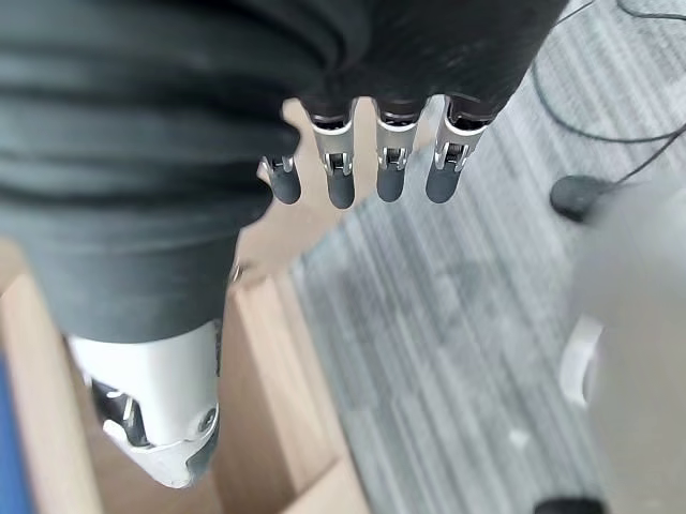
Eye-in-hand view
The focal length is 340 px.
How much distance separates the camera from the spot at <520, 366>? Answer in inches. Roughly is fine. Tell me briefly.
The spot at <520, 366> sits 22 in from the camera.
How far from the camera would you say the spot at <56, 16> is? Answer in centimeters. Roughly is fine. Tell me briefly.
The spot at <56, 16> has a depth from the camera of 3 cm.
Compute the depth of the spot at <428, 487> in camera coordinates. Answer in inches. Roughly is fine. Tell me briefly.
The spot at <428, 487> appears at a camera distance of 25 in.
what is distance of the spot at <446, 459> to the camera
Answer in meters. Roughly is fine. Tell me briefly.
The spot at <446, 459> appears at a camera distance of 0.62 m.
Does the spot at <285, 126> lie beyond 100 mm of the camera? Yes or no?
No.
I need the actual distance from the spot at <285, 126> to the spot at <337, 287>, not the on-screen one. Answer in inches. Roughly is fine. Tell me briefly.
From the spot at <285, 126> to the spot at <337, 287> it is 27 in.
